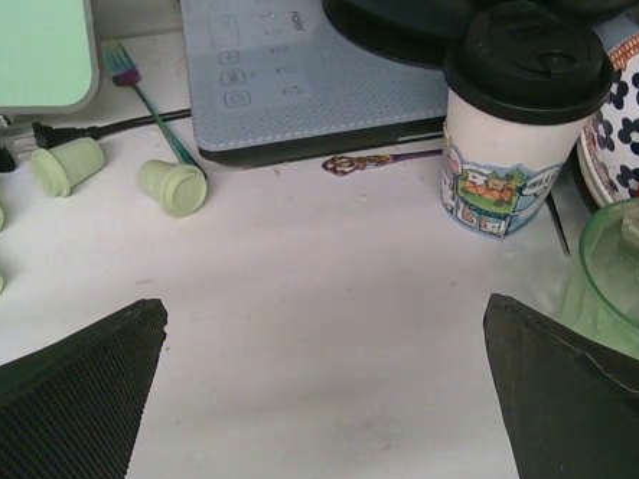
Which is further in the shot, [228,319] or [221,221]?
[221,221]

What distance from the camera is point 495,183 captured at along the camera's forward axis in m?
0.33

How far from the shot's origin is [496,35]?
0.30 meters

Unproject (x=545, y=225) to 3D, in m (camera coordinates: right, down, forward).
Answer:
(0.152, -0.009, 0.378)

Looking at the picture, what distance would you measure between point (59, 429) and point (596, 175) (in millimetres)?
312

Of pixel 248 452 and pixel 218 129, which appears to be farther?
pixel 218 129

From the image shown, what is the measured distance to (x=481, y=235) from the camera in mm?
373

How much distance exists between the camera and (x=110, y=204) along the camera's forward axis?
39.7cm

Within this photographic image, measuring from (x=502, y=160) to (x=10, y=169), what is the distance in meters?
0.35

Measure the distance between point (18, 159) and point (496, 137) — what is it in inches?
13.61

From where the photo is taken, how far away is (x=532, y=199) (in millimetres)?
347

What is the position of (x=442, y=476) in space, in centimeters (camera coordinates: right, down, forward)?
(6.1, 11.7, 27.7)

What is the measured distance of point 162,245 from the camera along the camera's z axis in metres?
0.37

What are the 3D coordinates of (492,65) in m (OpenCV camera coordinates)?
(0.087, -0.088, 0.285)

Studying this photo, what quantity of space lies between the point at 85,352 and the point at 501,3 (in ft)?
1.02

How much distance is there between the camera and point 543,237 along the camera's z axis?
37.2cm

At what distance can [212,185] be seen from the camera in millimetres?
407

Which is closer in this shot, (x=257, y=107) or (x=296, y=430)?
(x=296, y=430)

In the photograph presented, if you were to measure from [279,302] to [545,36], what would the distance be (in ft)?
0.69

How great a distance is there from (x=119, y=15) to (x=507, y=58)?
0.42m

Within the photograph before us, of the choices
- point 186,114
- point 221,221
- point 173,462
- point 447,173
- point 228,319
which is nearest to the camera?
point 173,462

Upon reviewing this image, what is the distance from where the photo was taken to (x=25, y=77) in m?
0.38

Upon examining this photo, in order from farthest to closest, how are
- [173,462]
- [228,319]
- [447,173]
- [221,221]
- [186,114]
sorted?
[186,114] > [221,221] > [447,173] > [228,319] > [173,462]
